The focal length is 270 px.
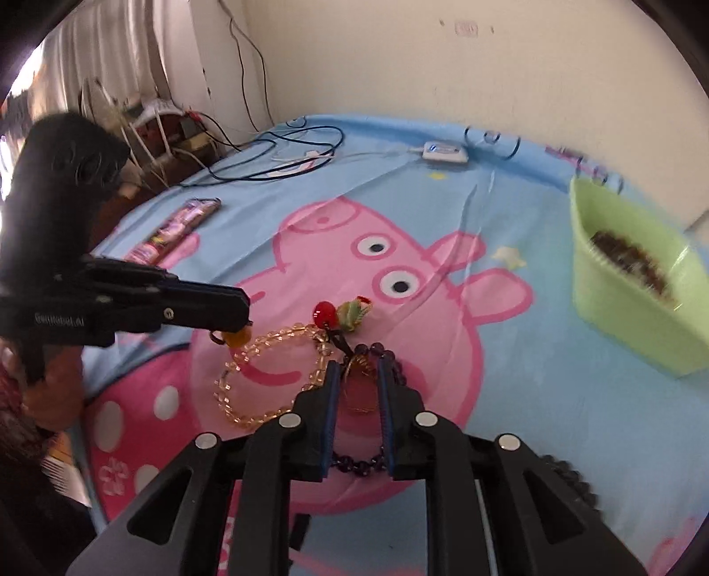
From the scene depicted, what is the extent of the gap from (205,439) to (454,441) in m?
0.073

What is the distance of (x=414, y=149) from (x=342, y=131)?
0.180 metres

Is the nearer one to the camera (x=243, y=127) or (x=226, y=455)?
(x=226, y=455)

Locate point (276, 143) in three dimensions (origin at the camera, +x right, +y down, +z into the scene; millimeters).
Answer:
(-164, -325, 472)

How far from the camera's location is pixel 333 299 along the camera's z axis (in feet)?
0.570

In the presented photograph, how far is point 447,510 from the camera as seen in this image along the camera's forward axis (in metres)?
0.045

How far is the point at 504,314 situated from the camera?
5.85 inches

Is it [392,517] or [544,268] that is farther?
[544,268]

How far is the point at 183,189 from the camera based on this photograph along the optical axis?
0.386 metres

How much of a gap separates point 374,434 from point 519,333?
100 millimetres

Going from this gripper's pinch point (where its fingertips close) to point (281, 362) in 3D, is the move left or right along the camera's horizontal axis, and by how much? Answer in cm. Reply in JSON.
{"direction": "left", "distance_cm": 4.3}

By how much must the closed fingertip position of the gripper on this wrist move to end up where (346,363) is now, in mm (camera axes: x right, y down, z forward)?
(-6, -5, 9)

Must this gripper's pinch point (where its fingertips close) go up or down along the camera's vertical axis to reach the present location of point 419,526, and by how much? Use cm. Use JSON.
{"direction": "down", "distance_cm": 5.7}

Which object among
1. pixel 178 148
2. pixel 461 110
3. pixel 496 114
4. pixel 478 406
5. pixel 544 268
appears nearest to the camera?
pixel 478 406

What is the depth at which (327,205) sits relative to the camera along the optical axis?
25.8 centimetres

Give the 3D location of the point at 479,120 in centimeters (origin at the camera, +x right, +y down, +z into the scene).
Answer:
(18.2, -26.9, 30.5)

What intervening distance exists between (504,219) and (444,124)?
8.90 inches

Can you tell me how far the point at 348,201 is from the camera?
0.850 ft

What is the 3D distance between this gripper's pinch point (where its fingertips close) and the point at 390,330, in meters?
0.036

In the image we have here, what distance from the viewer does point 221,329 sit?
122 millimetres

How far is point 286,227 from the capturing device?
0.241m

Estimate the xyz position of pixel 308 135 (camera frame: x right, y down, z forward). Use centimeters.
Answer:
(-9.6, -33.5, 46.7)

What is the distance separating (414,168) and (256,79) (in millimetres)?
577

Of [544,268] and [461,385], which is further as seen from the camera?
[544,268]

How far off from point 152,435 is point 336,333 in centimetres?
13.7

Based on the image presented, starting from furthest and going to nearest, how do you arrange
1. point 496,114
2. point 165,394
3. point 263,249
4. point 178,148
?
point 178,148 → point 496,114 → point 263,249 → point 165,394

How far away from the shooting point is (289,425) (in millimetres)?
73
